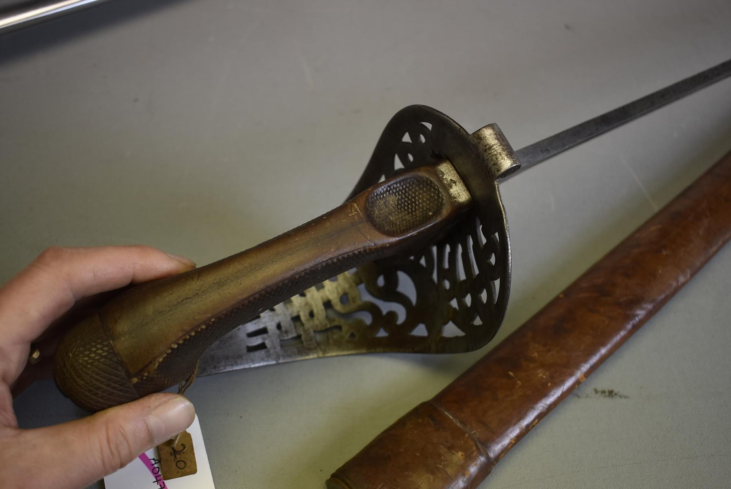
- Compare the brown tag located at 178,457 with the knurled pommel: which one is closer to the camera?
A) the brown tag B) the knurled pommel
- B
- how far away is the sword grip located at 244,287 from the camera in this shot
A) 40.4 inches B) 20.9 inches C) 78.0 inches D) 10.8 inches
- D
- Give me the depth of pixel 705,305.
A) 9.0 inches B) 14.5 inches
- B
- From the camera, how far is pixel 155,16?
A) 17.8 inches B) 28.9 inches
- A
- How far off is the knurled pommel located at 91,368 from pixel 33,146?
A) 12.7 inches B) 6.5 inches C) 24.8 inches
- B
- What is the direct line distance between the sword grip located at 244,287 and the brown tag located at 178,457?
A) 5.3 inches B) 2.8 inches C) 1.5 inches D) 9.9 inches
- B
